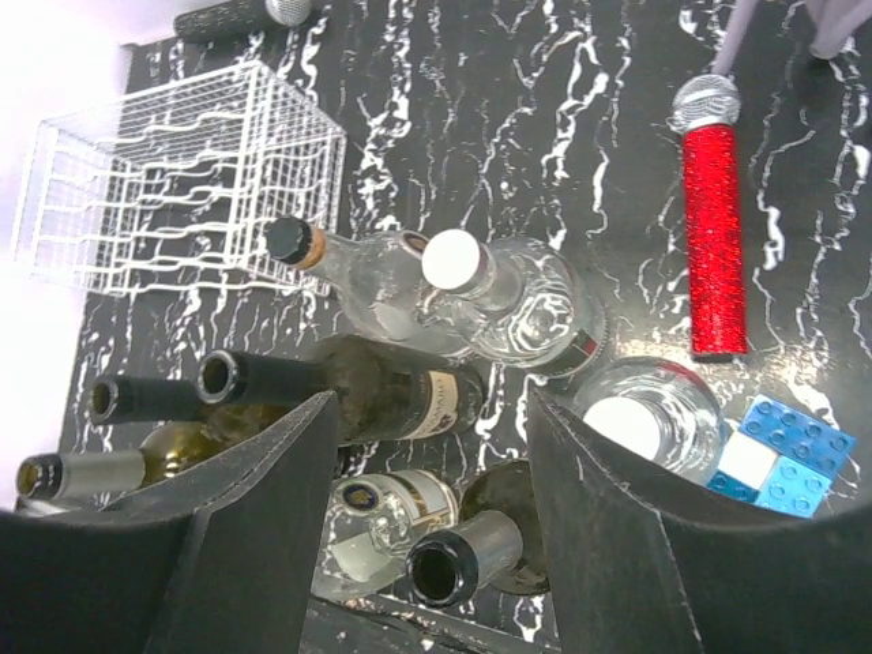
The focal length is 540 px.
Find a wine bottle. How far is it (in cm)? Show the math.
Position in the image: (376, 517)
Edge pixels: (384, 474), (384, 586)
Size in pixels = 586 - 474 = 112 px
Actual size ≈ 8.3 cm
Distance = focal length * actual size / size in pixels = 540 * 8.3 / 112 = 40.0 cm
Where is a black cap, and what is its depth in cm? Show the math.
Position in the image: (289, 235)
Edge pixels: (289, 217), (289, 263)
Size in pixels = 263 - 217 = 46 px
Actual size ≈ 2.8 cm
Distance = focal length * actual size / size in pixels = 540 * 2.8 / 46 = 32.9 cm
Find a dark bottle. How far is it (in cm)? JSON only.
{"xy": [495, 548], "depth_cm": 23.0}
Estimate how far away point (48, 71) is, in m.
0.796
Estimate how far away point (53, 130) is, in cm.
80.6
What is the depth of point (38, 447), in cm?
80.8
